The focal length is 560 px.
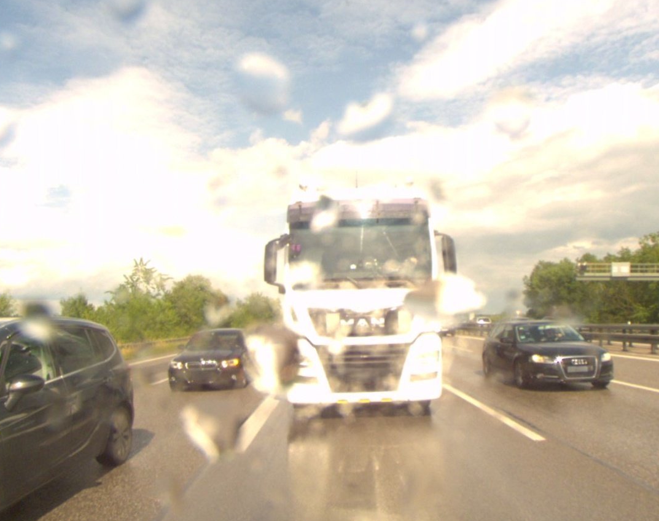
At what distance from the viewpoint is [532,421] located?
8373 mm

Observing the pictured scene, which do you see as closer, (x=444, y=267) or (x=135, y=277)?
(x=444, y=267)

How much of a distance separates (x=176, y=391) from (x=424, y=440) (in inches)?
274

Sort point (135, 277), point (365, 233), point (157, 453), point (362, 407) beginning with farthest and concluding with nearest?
point (135, 277), point (365, 233), point (362, 407), point (157, 453)

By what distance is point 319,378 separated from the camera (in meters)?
8.13

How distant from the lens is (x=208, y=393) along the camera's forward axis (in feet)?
43.2

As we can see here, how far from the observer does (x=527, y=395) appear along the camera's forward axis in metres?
10.9

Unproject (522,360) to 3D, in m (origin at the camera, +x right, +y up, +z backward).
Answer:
(3.93, -2.03, -11.20)

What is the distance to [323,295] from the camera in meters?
8.29

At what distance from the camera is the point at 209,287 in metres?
70.4

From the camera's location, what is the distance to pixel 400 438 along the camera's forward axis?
296 inches

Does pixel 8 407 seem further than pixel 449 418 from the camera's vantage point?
No

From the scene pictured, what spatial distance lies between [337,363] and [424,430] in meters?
1.63

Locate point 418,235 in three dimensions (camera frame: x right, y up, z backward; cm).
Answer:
(140, 38, -889)

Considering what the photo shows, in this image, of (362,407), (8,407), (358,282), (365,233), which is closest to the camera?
(8,407)

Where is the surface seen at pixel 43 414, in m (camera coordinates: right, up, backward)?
(-2.36, -1.27, -4.51)

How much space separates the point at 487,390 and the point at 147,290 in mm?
50640

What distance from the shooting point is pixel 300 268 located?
9706mm

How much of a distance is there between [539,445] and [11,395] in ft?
19.2

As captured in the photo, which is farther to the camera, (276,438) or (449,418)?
(449,418)

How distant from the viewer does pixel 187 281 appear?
234ft

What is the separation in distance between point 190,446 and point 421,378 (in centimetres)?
369

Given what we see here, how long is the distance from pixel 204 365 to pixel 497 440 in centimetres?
737
